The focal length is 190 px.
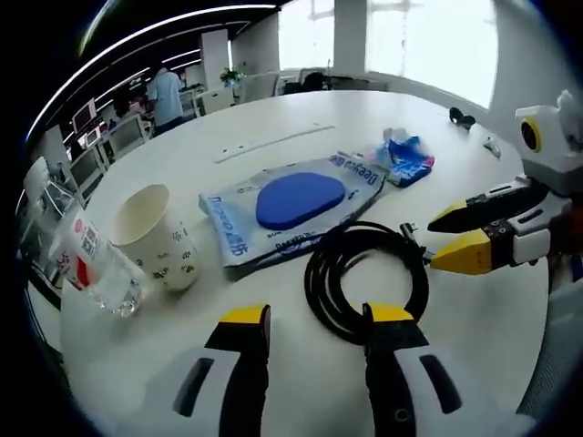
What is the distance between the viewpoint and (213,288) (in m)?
0.15

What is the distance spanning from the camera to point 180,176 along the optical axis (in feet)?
0.96

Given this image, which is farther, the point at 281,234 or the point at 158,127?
the point at 158,127

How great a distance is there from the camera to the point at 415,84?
1.59 meters

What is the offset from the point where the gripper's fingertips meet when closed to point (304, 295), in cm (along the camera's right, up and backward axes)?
(-0.2, -0.6, -2.4)

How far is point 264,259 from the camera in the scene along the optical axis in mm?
164

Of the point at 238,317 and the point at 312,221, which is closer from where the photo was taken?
the point at 238,317

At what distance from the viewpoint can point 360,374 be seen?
0.10m

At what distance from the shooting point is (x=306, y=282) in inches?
5.88

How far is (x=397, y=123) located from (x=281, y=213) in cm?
51.3

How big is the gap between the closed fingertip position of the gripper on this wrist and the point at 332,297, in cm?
2.5

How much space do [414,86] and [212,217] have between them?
257.9 centimetres

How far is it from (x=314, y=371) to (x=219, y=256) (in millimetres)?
135

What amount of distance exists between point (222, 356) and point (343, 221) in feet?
0.52

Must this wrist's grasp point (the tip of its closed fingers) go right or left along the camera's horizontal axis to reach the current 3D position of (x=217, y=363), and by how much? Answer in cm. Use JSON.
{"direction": "left", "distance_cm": 3.4}

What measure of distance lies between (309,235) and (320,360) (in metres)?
0.11

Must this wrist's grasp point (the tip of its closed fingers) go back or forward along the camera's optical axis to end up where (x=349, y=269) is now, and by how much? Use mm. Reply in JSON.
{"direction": "forward", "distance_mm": 40}

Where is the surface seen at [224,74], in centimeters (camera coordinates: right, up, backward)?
(-151.1, 265.4, -237.9)

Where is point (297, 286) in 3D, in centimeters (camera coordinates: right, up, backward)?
(-1.1, -5.1, -15.4)

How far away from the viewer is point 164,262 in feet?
0.37

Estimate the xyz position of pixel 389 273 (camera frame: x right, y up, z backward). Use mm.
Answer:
(71, -44, -159)

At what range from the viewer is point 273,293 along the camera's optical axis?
149 millimetres

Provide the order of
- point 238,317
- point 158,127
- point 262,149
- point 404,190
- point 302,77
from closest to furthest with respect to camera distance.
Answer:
point 238,317 < point 404,190 < point 262,149 < point 158,127 < point 302,77

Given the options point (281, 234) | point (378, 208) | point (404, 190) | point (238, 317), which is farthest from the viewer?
point (404, 190)

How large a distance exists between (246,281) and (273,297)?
29 mm

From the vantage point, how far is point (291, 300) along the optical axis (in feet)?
0.48

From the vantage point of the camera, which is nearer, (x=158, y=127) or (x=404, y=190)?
(x=404, y=190)
